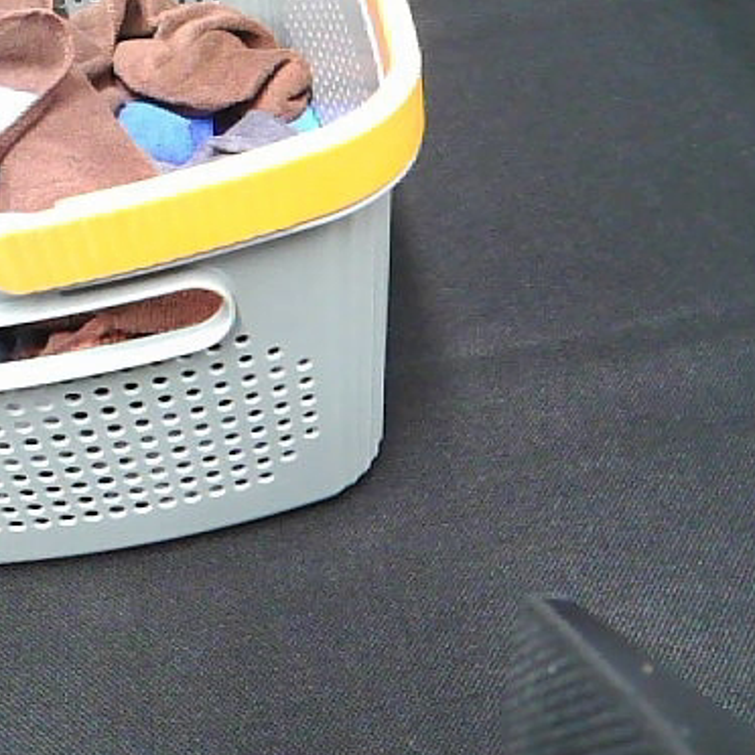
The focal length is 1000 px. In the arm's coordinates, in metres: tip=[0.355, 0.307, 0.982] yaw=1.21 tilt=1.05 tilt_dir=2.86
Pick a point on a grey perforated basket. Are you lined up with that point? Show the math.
Grey perforated basket: pixel (120, 423)
Spot straight below the gripper: below the picture
Offset right in the picture ~ -0.060 m
Offset up in the picture ~ 0.164 m
Picture right, in the arm's axes = (cos(yaw), sin(yaw)) = (cos(1.21), sin(1.21)) = (0.353, 0.936)
Picture up, in the arm's axes = (-sin(yaw), cos(yaw)) = (-0.936, 0.353)
Move = offset right * picture right + offset up * picture up = -0.060 * (0.353, 0.936) + 0.164 * (-0.936, 0.353) = (-0.175, 0.002) m
New position = tip + move = (0.355, 0.307) + (-0.175, 0.002) = (0.180, 0.309) m
Distance to move = sqrt((-0.175)**2 + 0.002**2) = 0.175 m
Lined up (within 0.02 m)? 0.175 >= 0.02, so no
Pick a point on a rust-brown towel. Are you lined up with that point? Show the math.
Rust-brown towel: pixel (70, 88)
Spot straight below the gripper: below the picture
Offset right in the picture ~ -0.096 m
Offset up in the picture ~ 0.362 m
Picture right, in the arm's axes = (cos(yaw), sin(yaw)) = (cos(1.21), sin(1.21)) = (0.353, 0.936)
Picture up, in the arm's axes = (-sin(yaw), cos(yaw)) = (-0.936, 0.353)
Move = offset right * picture right + offset up * picture up = -0.096 * (0.353, 0.936) + 0.362 * (-0.936, 0.353) = (-0.373, 0.038) m
New position = tip + move = (0.355, 0.307) + (-0.373, 0.038) = (-0.018, 0.345) m
Distance to move = sqrt((-0.373)**2 + 0.038**2) = 0.375 m
Lined up (within 0.02 m)? 0.375 >= 0.02, so no
